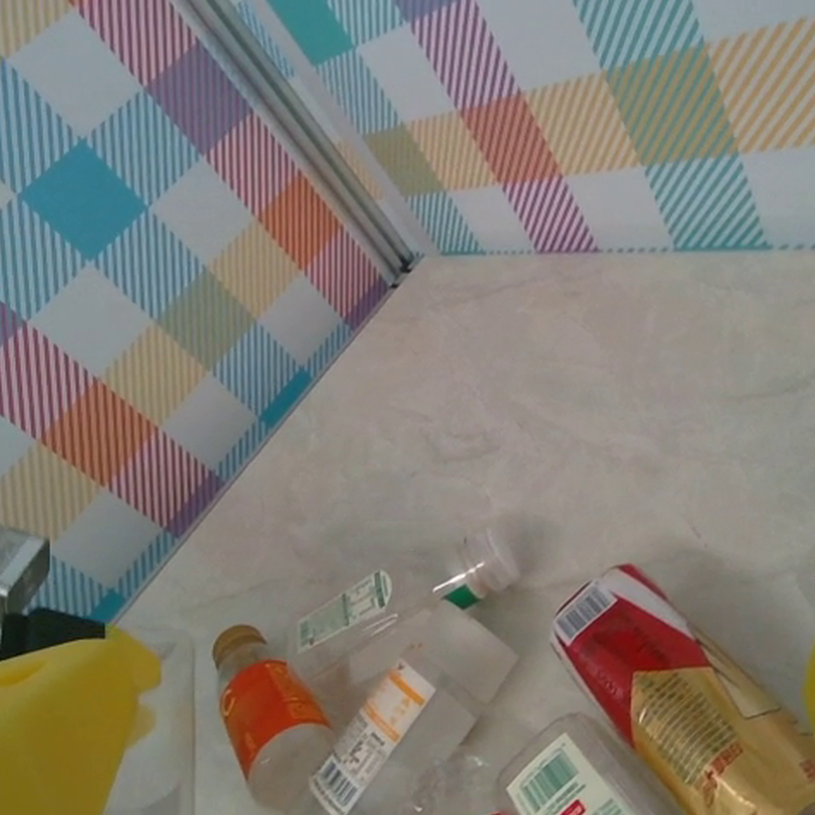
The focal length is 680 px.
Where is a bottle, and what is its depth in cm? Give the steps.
Location: (277, 726)
Edges: (227, 730), (311, 695)
Size in the image = √((311 - 227)² + (730 - 695)²) = 91 px
Real size ≈ 5.6 cm
Depth = focal length · real size / size in the image = 680 · 5.6 / 91 = 41.8 cm
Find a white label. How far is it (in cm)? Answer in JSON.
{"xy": [396, 704], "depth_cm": 37.4}
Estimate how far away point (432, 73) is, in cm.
63.2
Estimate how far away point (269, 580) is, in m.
0.605
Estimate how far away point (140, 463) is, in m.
0.772
